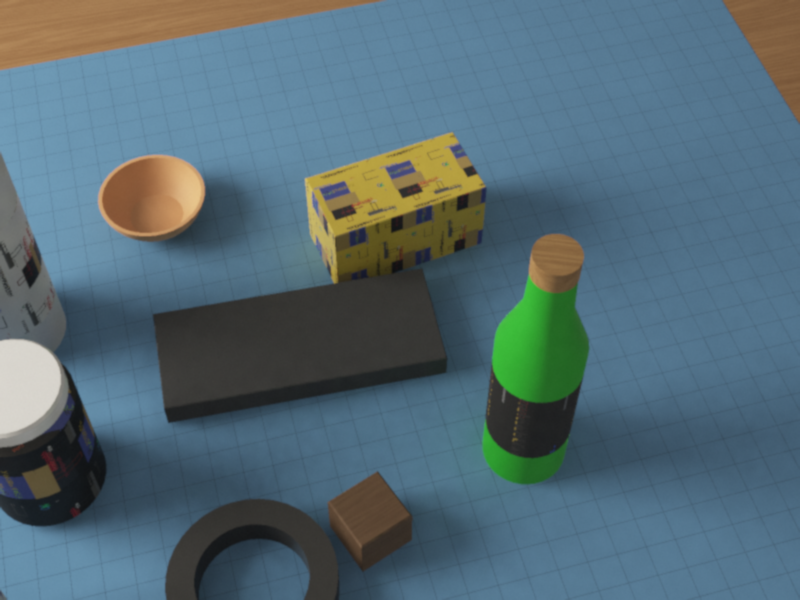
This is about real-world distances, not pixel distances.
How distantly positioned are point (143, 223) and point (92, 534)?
27.3 centimetres

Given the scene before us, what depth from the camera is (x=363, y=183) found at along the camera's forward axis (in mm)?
939

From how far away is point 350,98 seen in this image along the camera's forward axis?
1089mm

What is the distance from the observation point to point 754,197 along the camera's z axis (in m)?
1.024

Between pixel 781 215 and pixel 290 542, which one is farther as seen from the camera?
pixel 781 215

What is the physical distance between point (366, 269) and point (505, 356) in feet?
0.736

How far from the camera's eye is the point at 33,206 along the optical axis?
1.017 m

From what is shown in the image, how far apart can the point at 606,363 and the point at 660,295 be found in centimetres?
8.0

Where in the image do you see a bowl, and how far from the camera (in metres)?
(152, 197), 1.017 metres

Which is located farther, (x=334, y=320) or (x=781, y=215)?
(x=781, y=215)

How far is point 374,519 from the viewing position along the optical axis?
0.809 metres

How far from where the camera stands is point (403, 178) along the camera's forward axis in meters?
0.942

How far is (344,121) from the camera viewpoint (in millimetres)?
1073

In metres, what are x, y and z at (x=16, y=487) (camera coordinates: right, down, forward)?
(-0.250, 0.122, 0.795)

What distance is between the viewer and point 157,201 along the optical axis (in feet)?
3.329

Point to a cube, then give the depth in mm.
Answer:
[370,521], 809 mm

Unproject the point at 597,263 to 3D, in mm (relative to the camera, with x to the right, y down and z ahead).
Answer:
(159, -29, 983)

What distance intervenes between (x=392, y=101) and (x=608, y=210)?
0.720 ft
